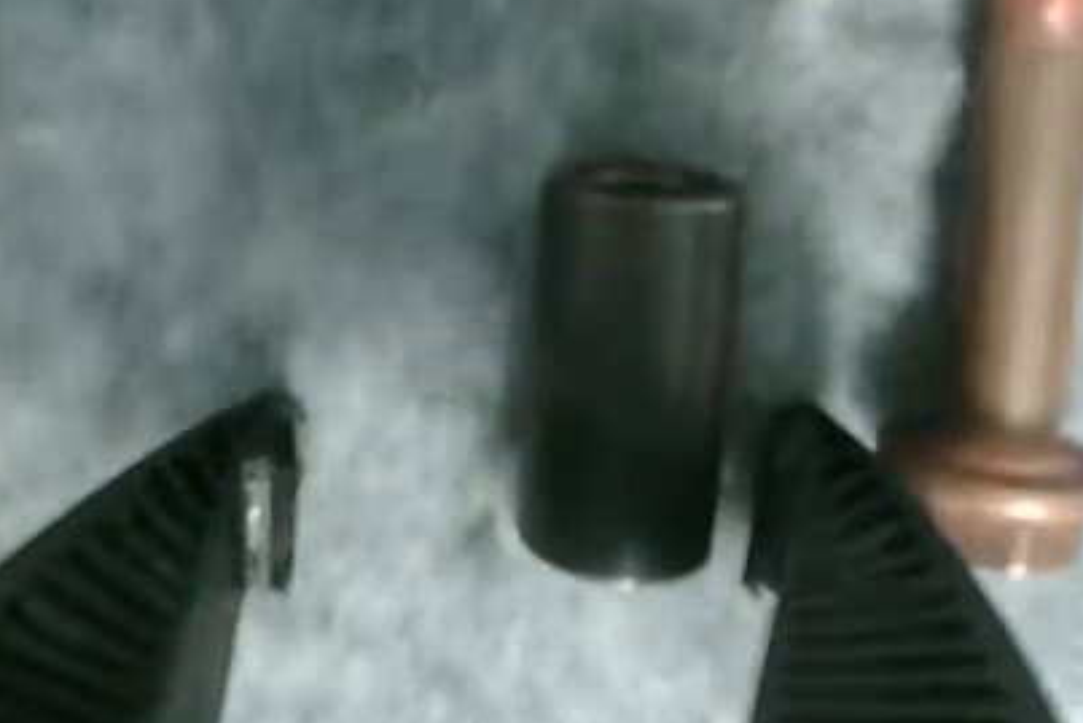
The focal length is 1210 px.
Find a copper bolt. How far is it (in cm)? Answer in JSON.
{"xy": [1030, 143], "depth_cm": 10.2}
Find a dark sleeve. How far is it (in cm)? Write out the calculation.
Location: (630, 369)
Endpoints: (602, 580), (647, 160)
Size in pixels = √((647 − 602)² + (580 − 160)²) = 422 px
Actual size ≈ 3.6 cm
Depth = focal length × actual size ÷ size in pixels = 1210 × 3.6 ÷ 422 = 10.3 cm
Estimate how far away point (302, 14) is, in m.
0.11
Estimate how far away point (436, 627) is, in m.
0.12
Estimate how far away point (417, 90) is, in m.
0.11
